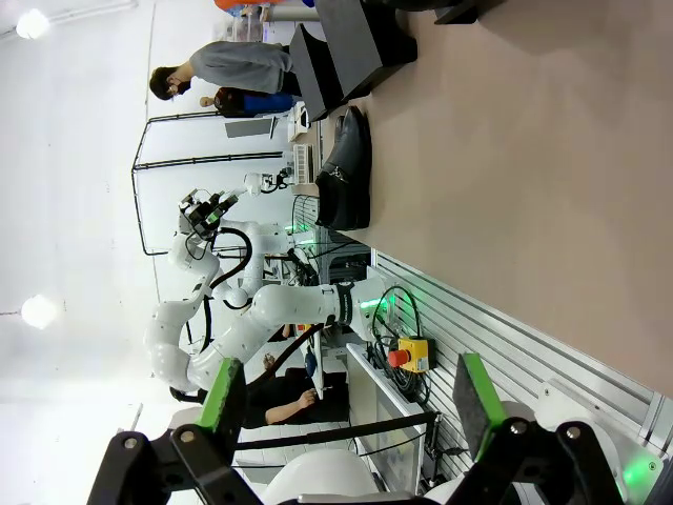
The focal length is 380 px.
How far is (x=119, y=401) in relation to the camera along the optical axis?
3.580 metres

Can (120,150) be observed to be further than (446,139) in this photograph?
Yes

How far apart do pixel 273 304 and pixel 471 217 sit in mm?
679

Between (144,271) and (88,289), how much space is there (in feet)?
2.958

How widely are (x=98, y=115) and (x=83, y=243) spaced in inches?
72.59

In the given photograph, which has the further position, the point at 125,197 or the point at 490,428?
the point at 125,197

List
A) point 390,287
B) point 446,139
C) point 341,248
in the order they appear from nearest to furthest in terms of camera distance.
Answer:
point 446,139 → point 390,287 → point 341,248

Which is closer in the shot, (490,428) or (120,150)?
(490,428)

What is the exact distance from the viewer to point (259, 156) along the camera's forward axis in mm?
4272

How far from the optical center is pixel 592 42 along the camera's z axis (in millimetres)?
230

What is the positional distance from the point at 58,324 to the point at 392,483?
5367 millimetres

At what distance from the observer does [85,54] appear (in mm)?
4233

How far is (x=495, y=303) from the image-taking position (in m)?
0.418

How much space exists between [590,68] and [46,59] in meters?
6.736

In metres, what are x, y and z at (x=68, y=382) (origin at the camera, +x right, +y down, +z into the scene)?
(-3.328, 1.505, 3.705)

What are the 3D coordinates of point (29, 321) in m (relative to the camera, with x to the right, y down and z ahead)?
(-4.515, 0.890, 4.221)

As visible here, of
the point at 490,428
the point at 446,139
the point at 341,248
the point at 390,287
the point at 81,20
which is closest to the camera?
the point at 490,428

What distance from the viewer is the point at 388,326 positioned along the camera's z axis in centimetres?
107.2

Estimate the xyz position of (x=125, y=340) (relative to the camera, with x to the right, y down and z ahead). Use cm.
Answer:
(-297.5, 111.6, 468.6)

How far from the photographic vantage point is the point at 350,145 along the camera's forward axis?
781 millimetres

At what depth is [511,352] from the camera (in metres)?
0.578

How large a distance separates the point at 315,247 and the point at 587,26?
2038 mm

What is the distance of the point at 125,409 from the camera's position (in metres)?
3.459
